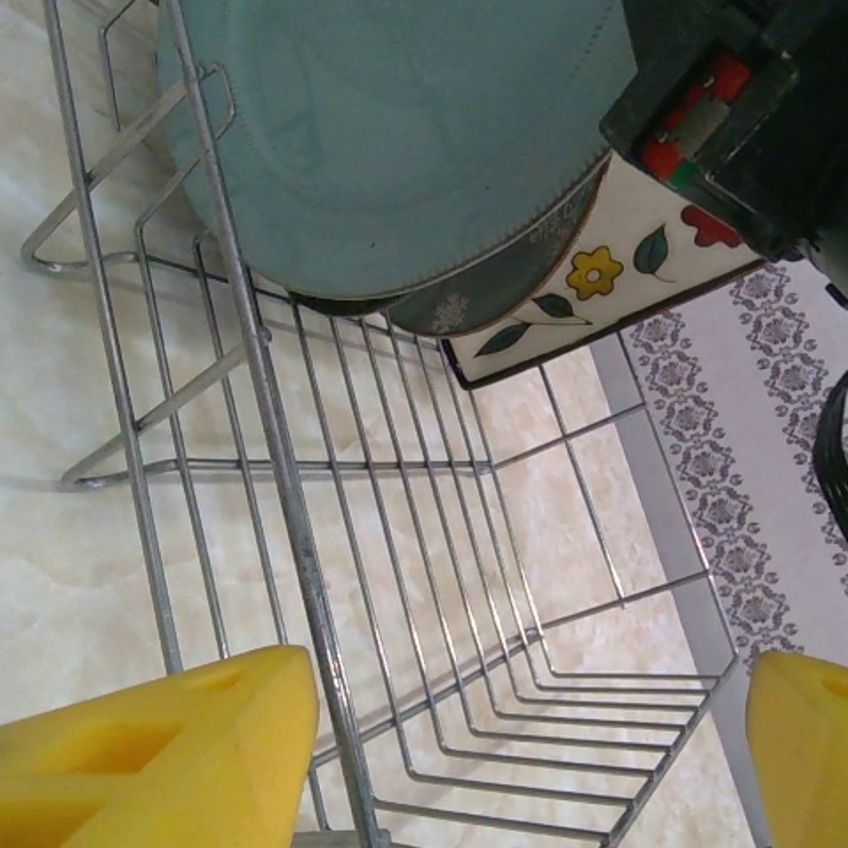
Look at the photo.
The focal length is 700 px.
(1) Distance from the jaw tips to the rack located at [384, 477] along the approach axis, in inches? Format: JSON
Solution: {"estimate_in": 10.3}
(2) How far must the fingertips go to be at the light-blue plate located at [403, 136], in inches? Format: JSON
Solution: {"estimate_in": 8.1}
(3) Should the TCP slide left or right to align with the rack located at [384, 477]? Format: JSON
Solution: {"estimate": "left"}
